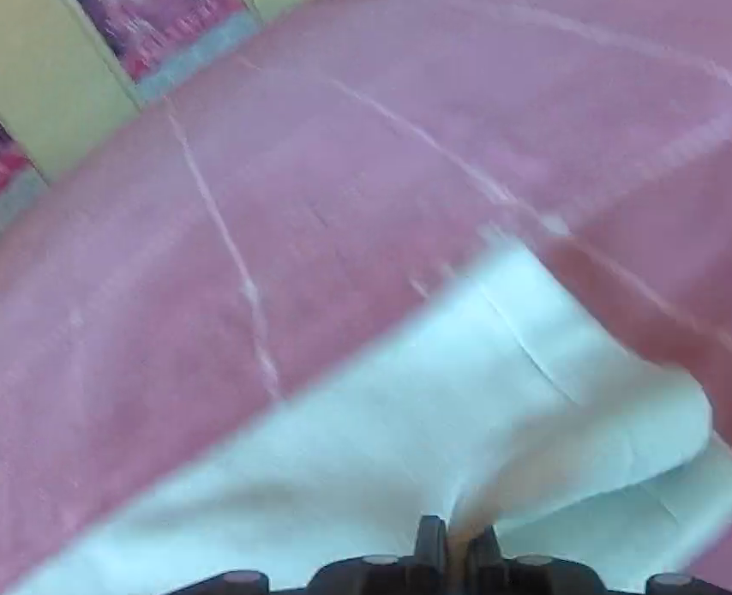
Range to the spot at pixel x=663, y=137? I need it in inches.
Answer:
Depth: 10.9 inches.
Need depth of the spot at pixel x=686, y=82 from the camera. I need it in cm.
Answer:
Its depth is about 30.4 centimeters.
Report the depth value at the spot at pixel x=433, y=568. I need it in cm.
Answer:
It's 9.9 centimeters away.
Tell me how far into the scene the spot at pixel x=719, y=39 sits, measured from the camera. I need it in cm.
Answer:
Looks like 32.4 centimeters.
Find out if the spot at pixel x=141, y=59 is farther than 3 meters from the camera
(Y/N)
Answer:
N
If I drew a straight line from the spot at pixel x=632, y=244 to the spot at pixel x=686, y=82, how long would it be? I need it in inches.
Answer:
That's roughly 5.5 inches.
